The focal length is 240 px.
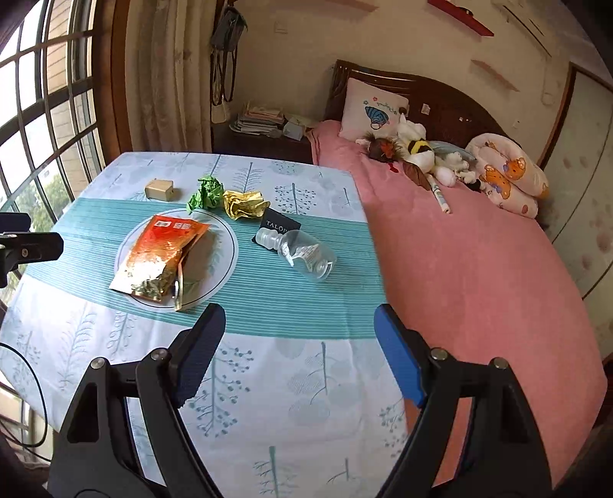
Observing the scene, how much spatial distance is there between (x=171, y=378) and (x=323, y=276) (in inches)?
11.55

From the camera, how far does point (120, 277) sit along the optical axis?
28.6cm

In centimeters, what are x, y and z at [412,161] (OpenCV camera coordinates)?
(57.6, -40.4, 108.3)

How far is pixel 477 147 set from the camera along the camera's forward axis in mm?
1355

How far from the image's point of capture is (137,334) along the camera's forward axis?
0.242 m

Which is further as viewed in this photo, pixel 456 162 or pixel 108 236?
pixel 456 162

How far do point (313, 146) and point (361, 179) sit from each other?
479mm

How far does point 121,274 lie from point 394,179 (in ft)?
3.482

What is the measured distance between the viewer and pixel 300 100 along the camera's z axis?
1442mm

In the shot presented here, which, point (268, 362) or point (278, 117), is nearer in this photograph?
point (268, 362)

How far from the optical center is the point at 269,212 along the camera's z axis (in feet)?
1.272

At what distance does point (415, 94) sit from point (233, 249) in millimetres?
1636

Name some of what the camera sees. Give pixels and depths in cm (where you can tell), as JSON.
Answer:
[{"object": "table", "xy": [268, 383], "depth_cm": 24.2}, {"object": "clear bottle", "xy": [307, 258]}]

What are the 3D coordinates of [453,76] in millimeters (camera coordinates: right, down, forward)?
(1151, -1232, 1179)

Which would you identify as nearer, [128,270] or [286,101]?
[128,270]

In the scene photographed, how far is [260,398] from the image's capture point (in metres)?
0.226

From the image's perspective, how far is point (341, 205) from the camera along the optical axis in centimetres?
52.3

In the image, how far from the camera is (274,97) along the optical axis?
140.3cm
